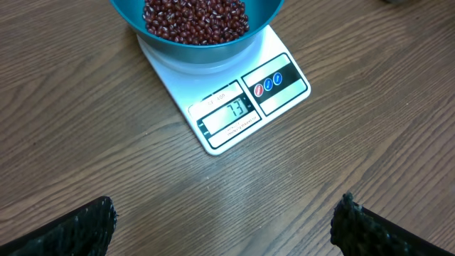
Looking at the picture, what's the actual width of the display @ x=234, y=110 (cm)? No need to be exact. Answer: 2 centimetres
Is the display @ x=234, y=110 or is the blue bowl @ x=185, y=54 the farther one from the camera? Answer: the display
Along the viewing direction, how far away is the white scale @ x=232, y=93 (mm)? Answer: 268 millimetres
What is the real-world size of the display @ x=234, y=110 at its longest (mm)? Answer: 50 millimetres
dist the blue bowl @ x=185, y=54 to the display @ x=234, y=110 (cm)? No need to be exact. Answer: 9 centimetres
